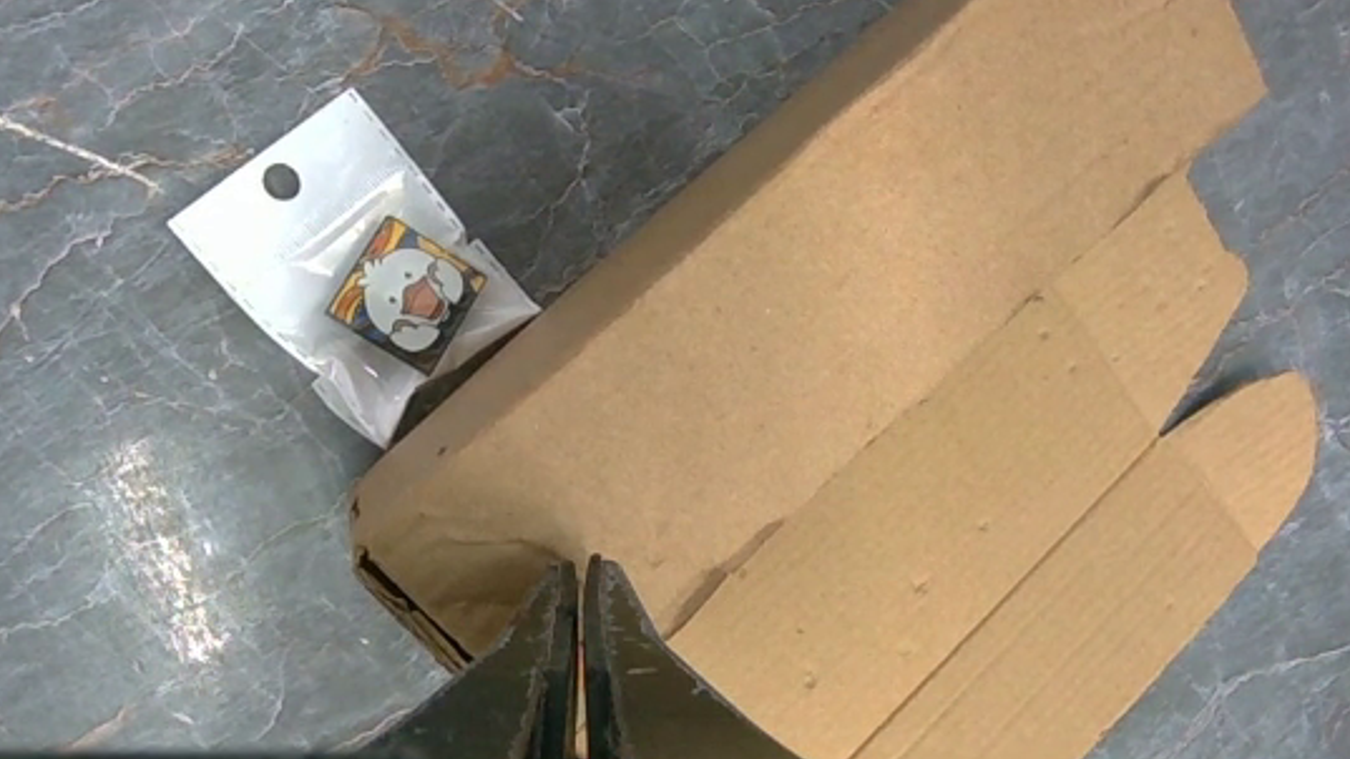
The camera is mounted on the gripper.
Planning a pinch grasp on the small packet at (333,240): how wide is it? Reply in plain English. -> About 6.1 centimeters.
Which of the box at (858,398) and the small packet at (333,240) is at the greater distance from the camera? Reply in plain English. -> The small packet is further.
